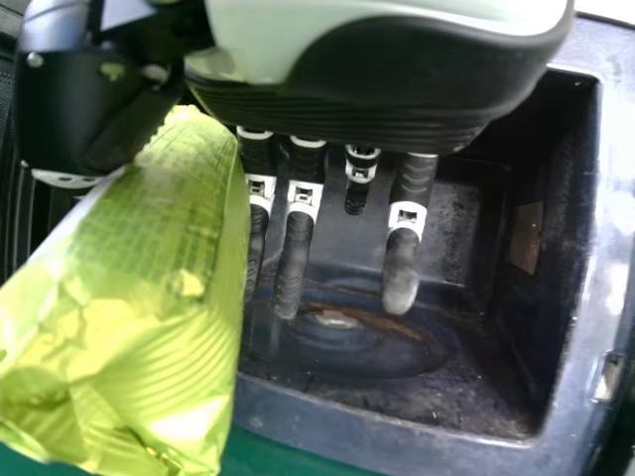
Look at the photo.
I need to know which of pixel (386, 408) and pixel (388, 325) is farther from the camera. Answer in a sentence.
Pixel (388, 325) is the more distant one.
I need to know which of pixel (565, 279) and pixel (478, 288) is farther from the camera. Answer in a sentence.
Pixel (478, 288) is the more distant one.
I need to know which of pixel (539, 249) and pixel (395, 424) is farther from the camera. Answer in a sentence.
Pixel (539, 249) is the more distant one.
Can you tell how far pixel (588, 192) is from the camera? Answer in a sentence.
The camera is 15.6 cm from pixel (588, 192).
